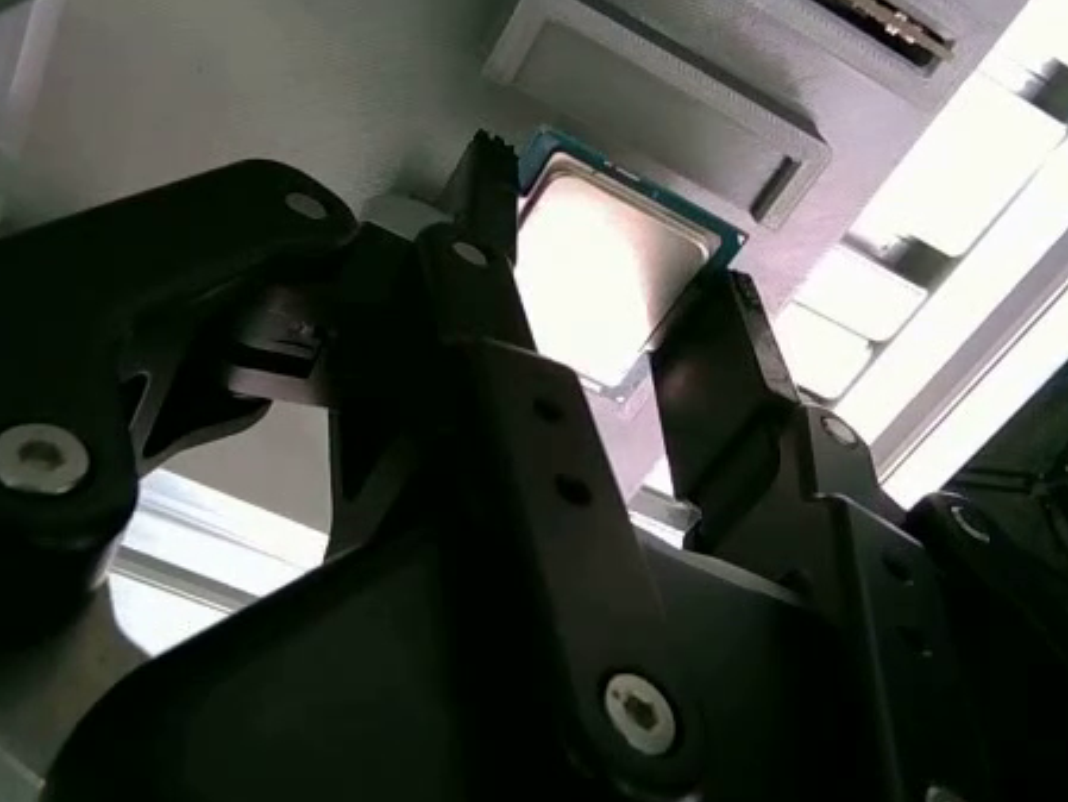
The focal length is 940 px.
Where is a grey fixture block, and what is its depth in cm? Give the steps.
Position in the image: (652, 105)
Endpoints: (507, 22), (803, 194)
Apparent size = sqrt((803 - 507)^2 + (194 - 22)^2) = 342 px
Real size: about 5.8 cm
Depth = focal length * real size / apparent size = 940 * 5.8 / 342 = 15.9 cm
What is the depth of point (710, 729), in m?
0.072
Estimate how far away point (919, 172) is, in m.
0.178
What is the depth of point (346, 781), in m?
0.059
